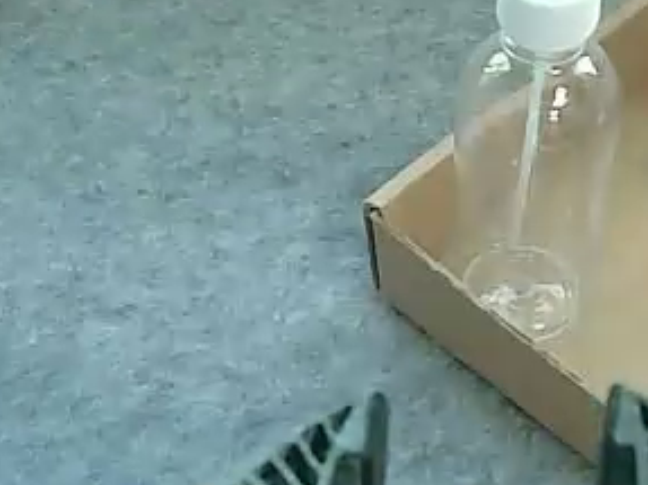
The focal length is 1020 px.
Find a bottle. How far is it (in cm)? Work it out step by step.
Location: (538, 118)
Endpoints: (463, 81), (620, 103)
Apparent size = sqrt((620 - 463)^2 + (103 - 81)^2) = 159 px
Real size: about 4.0 cm
Distance from the camera = focal length * real size / apparent size = 1020 * 4.0 / 159 = 25.7 cm
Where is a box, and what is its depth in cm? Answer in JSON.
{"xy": [558, 382], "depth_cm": 25.7}
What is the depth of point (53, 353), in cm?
30.5
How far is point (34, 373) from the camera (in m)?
0.301
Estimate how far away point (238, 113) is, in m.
0.370
